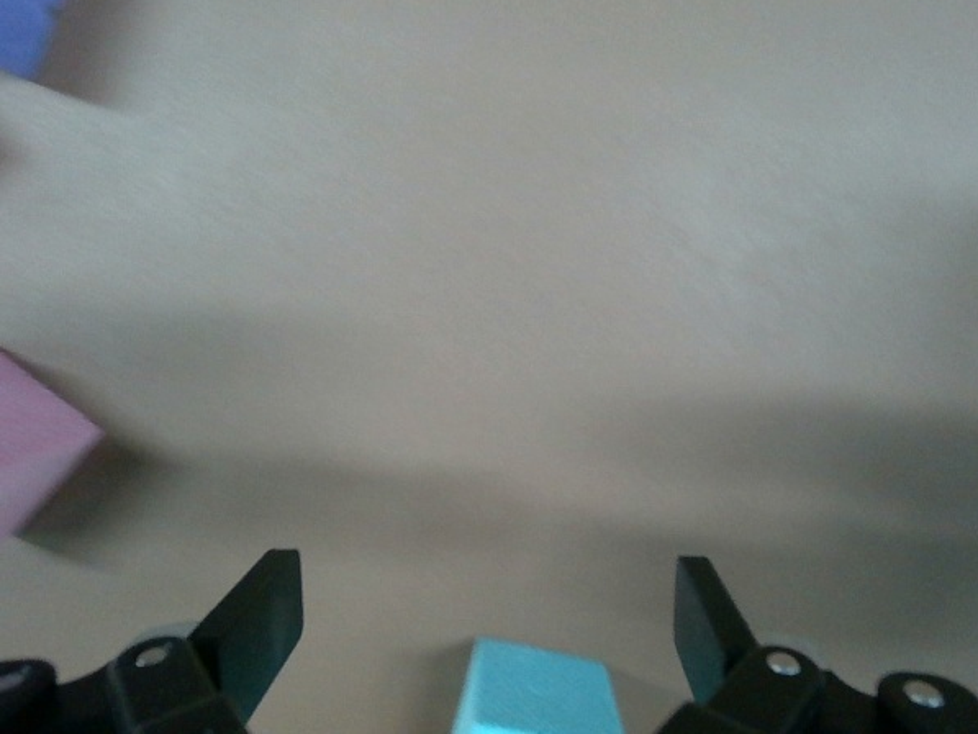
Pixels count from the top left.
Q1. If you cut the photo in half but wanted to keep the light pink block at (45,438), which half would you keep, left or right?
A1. left

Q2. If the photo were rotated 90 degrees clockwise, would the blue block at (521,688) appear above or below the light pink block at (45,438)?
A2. below

